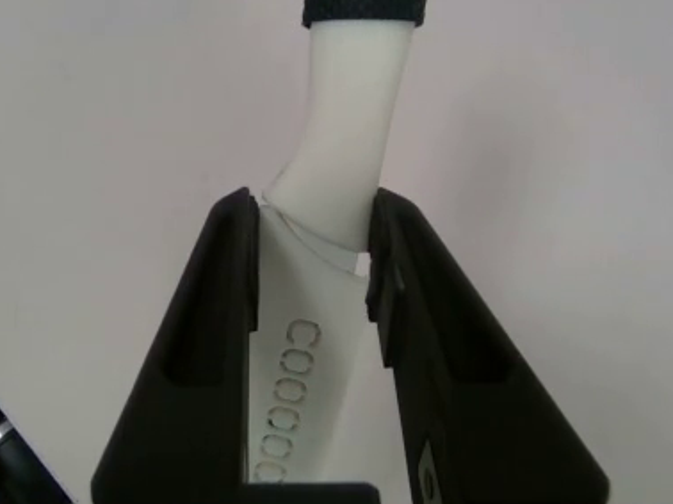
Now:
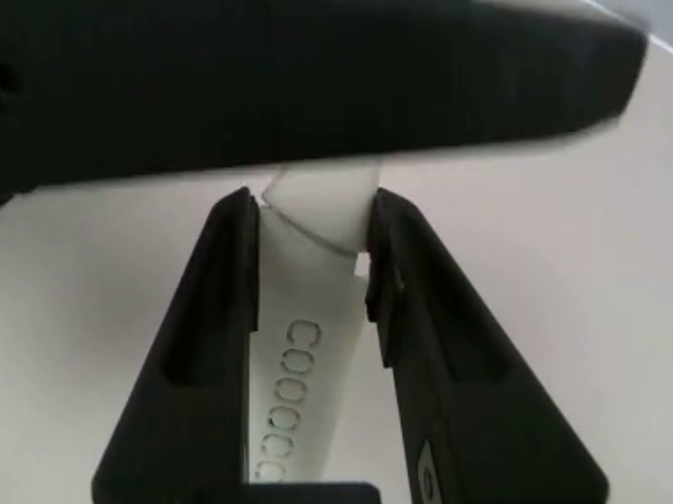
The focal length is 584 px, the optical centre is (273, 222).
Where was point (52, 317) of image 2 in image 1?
out of view
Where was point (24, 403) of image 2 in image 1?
out of view
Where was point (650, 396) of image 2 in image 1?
out of view
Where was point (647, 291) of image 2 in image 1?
out of view
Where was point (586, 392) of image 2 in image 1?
[630, 101]
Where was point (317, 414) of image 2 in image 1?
moved
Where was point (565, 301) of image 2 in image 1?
out of view
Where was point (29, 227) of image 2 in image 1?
out of view
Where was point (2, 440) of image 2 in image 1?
out of view
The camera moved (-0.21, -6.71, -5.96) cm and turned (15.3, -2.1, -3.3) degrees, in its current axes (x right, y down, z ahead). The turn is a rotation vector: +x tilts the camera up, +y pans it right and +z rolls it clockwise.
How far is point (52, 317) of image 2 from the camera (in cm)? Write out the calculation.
In image 1: out of view, so can't triangulate
Depth: about 35.0 cm
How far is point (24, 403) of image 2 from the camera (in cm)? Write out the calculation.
In image 1: out of view, so can't triangulate
Depth: about 33.0 cm
